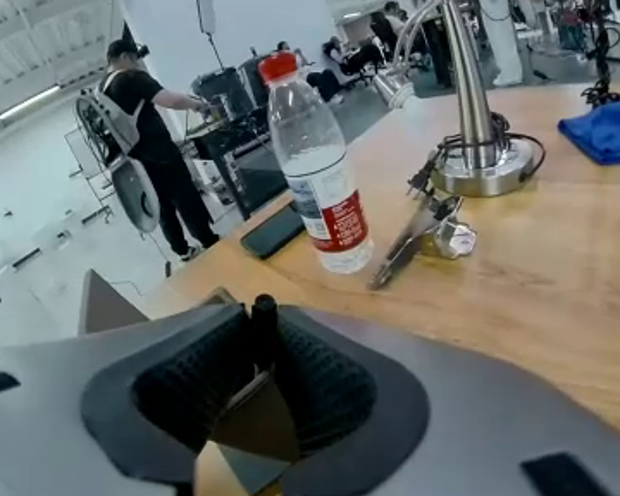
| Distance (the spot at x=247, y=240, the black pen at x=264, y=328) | 30.3 centimetres |
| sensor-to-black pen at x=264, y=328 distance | 10.7 centimetres |
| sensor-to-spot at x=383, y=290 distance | 26.1 centimetres |
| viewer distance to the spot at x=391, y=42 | 283.2 centimetres |
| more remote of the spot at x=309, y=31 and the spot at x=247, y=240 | the spot at x=309, y=31 |
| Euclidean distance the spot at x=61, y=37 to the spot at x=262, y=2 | 289.8 centimetres |
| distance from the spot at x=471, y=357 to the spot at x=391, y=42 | 407.6 centimetres |
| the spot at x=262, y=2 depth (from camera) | 248.9 centimetres |
